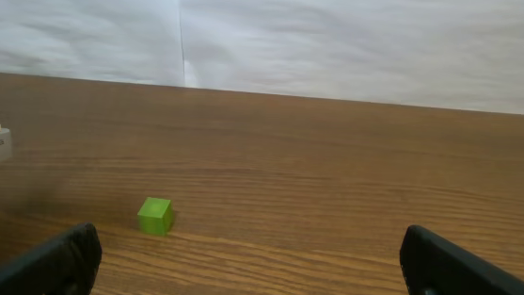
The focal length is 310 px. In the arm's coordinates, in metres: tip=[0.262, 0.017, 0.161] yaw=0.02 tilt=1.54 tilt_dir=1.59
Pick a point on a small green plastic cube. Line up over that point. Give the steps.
Small green plastic cube: pixel (154, 214)
Where the gripper would land: below the image
Error right in the image: about -0.094 m
Error up in the image: about 0.158 m
Image right, in the arm's axes = (cos(yaw), sin(yaw)) = (cos(0.02), sin(0.02)) = (1.000, 0.020)
Image up, in the arm's axes = (-sin(yaw), cos(yaw)) = (-0.020, 1.000)
Move = error right * image right + error up * image up = -0.094 * (1.000, 0.020) + 0.158 * (-0.020, 1.000) = (-0.097, 0.156) m
Goal = tip + move = (0.262, 0.017) + (-0.097, 0.156) = (0.165, 0.173) m
Distance to move = sqrt((-0.097)^2 + 0.156^2) = 0.184 m
Already lined up (within 0.02 m)? 0.184 >= 0.02, so no
